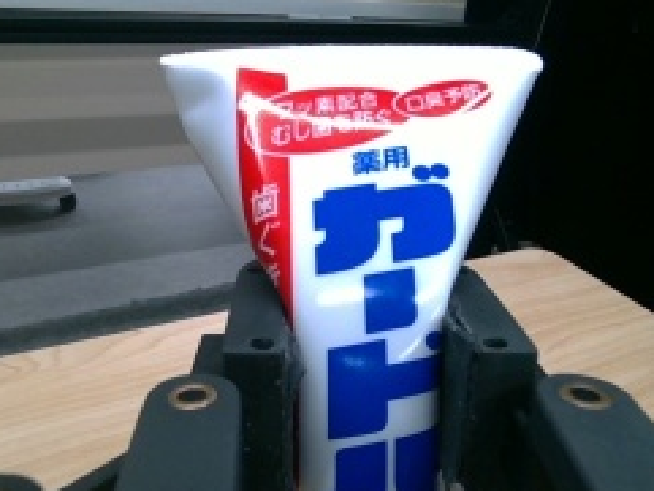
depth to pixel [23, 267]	1.4 m.
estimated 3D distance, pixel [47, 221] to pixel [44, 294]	0.4 m.
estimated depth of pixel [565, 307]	0.5 m.
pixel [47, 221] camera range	1.7 m.
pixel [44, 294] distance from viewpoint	1.4 m.
